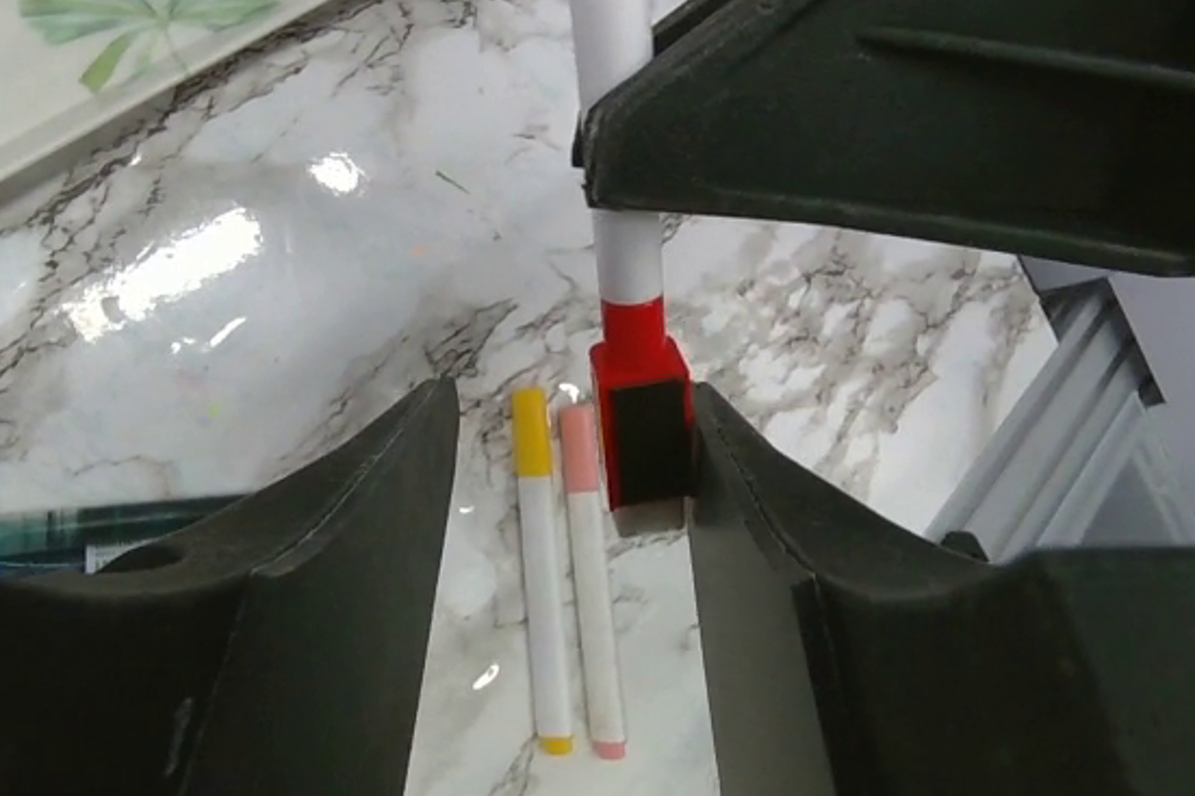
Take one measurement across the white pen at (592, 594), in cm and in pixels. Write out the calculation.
Real size: about 12.4 cm
Opposite edges: (574, 406), (609, 757)
Size in the image = sqrt((609 - 574)^2 + (757 - 406)^2) = 353 px
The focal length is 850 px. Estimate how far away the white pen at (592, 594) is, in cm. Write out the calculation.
Depth = focal length * real size / size in the image = 850 * 12.4 / 353 = 29.9 cm
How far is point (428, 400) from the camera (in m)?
0.134
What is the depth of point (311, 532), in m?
0.084
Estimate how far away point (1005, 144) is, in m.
0.110
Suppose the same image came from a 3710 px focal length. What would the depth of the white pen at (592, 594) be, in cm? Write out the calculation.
Depth = focal length * real size / size in the image = 3710 * 12.4 / 353 = 130.3 cm
